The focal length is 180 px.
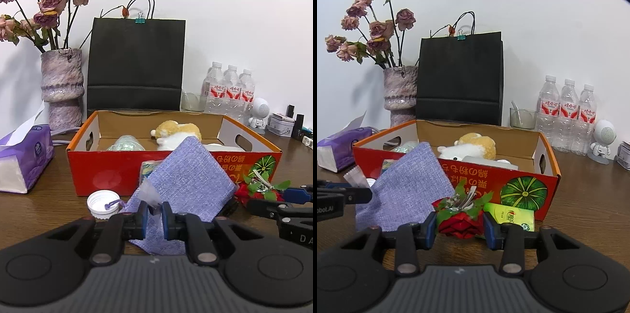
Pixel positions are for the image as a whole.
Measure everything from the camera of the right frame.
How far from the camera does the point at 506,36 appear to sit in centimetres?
48.5

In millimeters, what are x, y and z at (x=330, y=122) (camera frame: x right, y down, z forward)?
(-874, -241, 838)

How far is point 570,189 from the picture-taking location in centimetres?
30.9

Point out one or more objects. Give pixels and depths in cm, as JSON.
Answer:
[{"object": "metal clip", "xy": [468, 198], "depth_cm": 14.7}, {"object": "red cardboard box", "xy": [529, 185], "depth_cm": 20.8}, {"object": "purple woven pouch", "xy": [409, 190], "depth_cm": 22.2}, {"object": "green tissue pack", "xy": [509, 217], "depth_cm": 20.2}]

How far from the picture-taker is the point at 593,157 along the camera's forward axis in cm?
48.4

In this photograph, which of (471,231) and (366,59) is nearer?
(471,231)

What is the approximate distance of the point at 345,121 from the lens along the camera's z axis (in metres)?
0.80

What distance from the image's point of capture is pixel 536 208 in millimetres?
218

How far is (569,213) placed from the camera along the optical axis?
0.793ft

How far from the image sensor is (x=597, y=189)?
31.4 cm

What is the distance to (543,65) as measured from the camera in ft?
1.61

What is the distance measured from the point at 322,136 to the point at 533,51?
130.3cm

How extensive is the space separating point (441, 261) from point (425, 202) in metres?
0.08

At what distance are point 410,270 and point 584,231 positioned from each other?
246mm

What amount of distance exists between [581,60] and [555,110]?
0.21 metres

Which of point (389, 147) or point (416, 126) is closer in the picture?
point (389, 147)

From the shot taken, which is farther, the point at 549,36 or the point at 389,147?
the point at 549,36

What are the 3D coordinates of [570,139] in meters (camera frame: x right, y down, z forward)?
(0.302, -0.059, 0.503)
